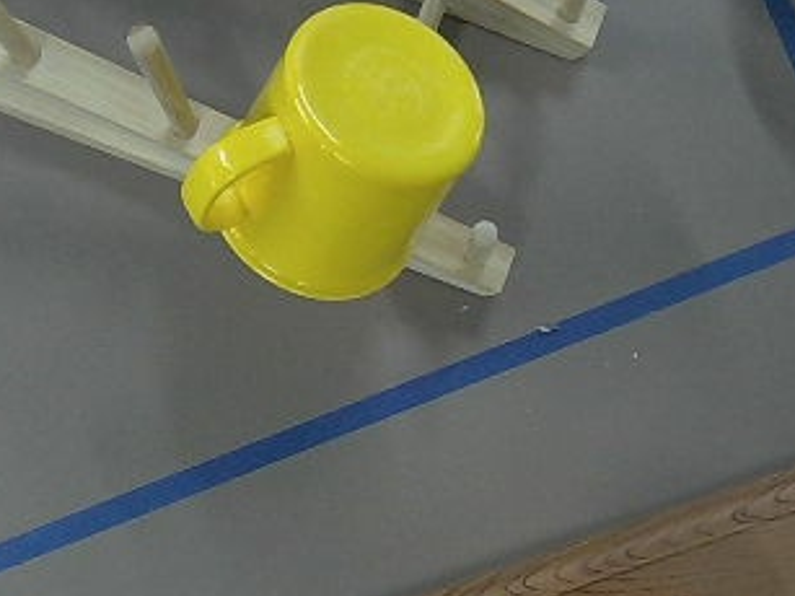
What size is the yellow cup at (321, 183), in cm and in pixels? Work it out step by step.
True size ≈ 9.4 cm
Opposite edges: (257, 268), (436, 33)
Apparent size = √((436 - 257)² + (268 - 33)²) = 295 px
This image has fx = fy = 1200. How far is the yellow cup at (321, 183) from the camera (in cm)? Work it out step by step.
Distance from the camera = focal length · true size / apparent size = 1200 · 9.4 / 295 = 38.2 cm
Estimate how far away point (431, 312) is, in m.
0.46
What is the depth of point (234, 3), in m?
0.47
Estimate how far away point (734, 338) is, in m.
0.46
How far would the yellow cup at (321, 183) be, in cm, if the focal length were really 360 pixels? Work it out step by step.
Distance from the camera = focal length · true size / apparent size = 360 · 9.4 / 295 = 11.5 cm
